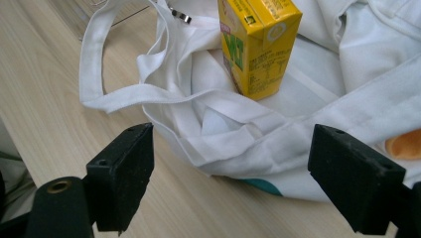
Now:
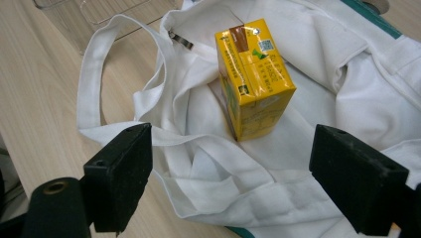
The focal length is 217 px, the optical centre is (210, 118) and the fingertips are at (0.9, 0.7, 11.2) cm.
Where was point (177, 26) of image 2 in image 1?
[174, 1]
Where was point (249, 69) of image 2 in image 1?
[253, 2]
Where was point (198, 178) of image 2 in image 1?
[210, 134]
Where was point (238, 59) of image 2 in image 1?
out of view
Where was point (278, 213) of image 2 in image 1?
[298, 153]
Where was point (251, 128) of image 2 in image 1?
[259, 78]
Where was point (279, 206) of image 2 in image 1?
[298, 145]
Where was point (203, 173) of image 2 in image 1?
[213, 131]
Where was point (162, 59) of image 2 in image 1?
[164, 25]
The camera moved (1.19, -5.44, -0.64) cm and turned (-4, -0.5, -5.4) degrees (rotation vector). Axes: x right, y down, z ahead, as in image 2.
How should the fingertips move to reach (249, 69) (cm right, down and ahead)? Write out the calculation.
In image 1: (253, 2)
Lens distortion: small
With the camera's turn undone = (253, 2) rotated by (4, 0.5, 5.4) degrees = (269, -14)
Parallax in y = -14 - 69 = -83 px
Pixels from centre = -14 - 118 = -132 px
Depth = (focal length · move down - pixels from centre · move ahead) / parallax = (217 · (-5.44) - (-132) · (-0.64)) / (-83) = (-1180.48 - 84.48) / (-83) = -1264.96 / (-83) = 15.2 cm
Right of the camera = (x - centre x) · depth / focal length = (249 - 210) · 15.2 / 217 = 2.7 cm
Down from the camera = (y - centre y) · depth / focal length = (69 - 118) · 15.2 / 217 = -3.4 cm
Offset = (right, down, depth) - fingertips = (2.7, -3.4, 15.2) - (0.9, 0.7, 11.2) = (1.8, -4.1, 4.0) cm
Between the fingers? no
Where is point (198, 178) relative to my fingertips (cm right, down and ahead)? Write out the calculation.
In image 1: (210, 134)
Lens distortion: small
With the camera's turn undone = (210, 134) rotated by (4, 0.5, 5.4) degrees = (211, 119)
Parallax in y = 119 - 178 = -59 px
Pixels from centre = 119 - 118 = 1 px
Depth = (focal length · move down - pixels from centre · move ahead) / parallax = (217 · (-5.44) - 1 · (-0.64)) / (-59) = (-1180.48 - (-0.64)) / (-59) = -1179.84 / (-59) = 20.0 cm
Right of the camera = (x - centre x) · depth / focal length = (198 - 210) · 20.0 / 217 = -1.1 cm
Down from the camera = (y - centre y) · depth / focal length = (178 - 118) · 20.0 / 217 = 5.5 cm
Offset = (right, down, depth) - fingertips = (-1.1, 5.5, 20.0) - (0.9, 0.7, 11.2) = (-2.0, 4.8, 8.8) cm
Between the fingers? no
